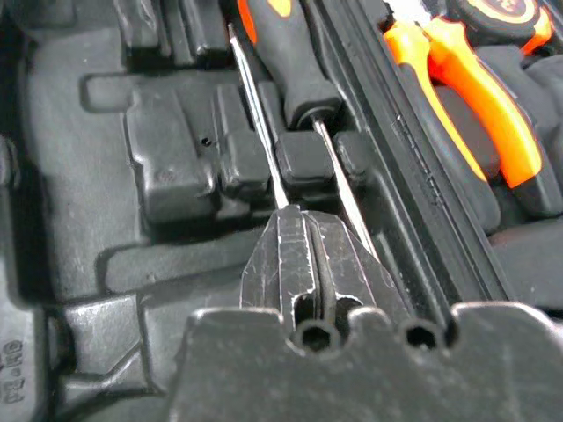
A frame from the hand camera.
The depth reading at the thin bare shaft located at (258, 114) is 0.128 metres.
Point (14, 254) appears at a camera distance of 0.090 metres.
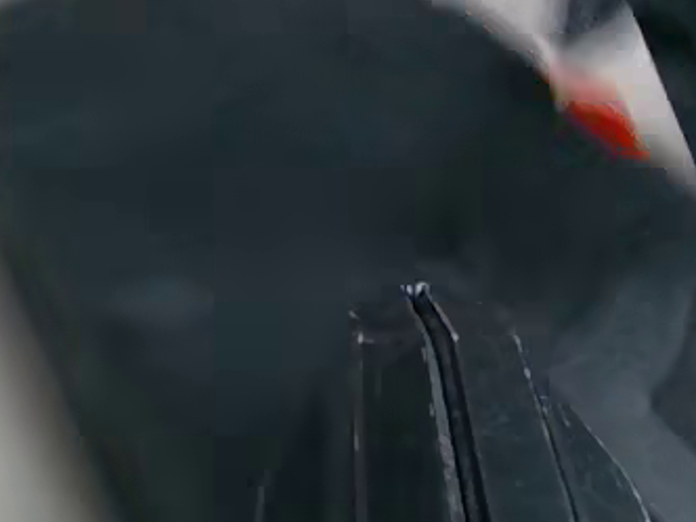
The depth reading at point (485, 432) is 0.068 metres.
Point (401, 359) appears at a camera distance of 0.075 metres.
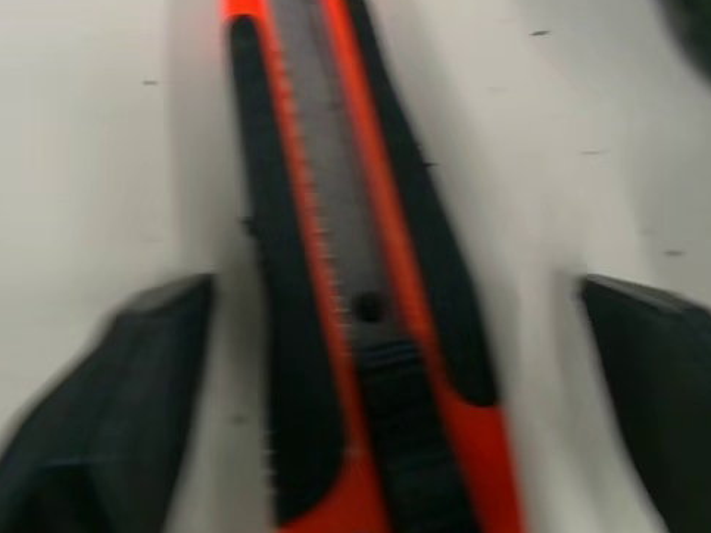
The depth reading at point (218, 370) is 0.098 metres.
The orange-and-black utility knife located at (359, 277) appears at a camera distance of 0.098 metres.
